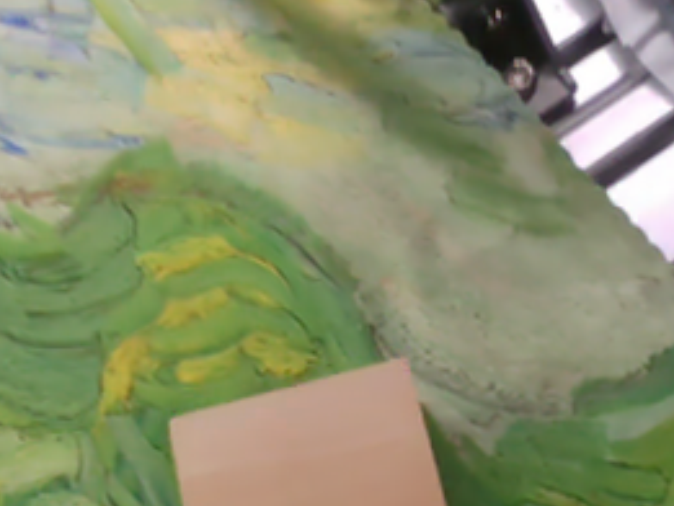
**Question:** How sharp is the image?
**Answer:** Rather soft and slightly blurry.

**Question:** what depth is the spot at pixel [91, 424] at
Use metres. Round it.
**Answer:** ~0.35 m

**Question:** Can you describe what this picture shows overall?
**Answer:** A plain, light pinkish-tan block lies on a surface covered in a painterly print of green, yellow, pale grey and blue brushstrokes. Dark mechanical parts and some bright, whitish areas show in the top right corner, beyond the wavy edge of the printed surface.

**Question:** Quick one: depth of the lone wooden block at [316, 494] in metres? Round it.
**Answer:** ~0.28 m

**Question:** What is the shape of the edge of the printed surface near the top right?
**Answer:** It is a slanting edge with small, wavy scallops along it.

